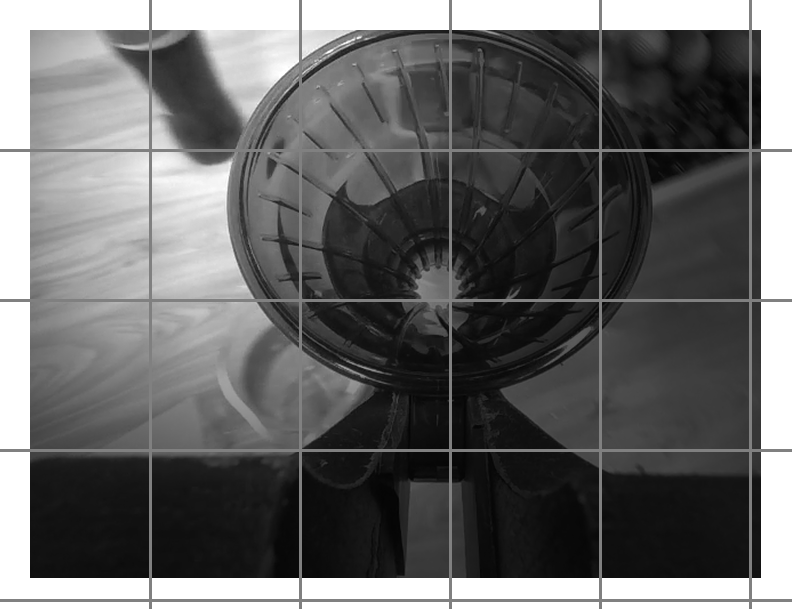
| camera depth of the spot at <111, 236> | 453 mm |
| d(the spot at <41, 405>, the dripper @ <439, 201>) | 371 mm |
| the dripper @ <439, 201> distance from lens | 176 mm |
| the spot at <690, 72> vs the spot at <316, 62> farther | the spot at <690, 72> |
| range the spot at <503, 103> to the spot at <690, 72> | 392 mm |
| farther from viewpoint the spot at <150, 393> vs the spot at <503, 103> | the spot at <150, 393> |
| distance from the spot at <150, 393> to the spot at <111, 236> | 154 mm |
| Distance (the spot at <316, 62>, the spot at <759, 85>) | 465 mm |
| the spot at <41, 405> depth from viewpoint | 393 mm |
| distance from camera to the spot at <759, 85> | 413 mm |
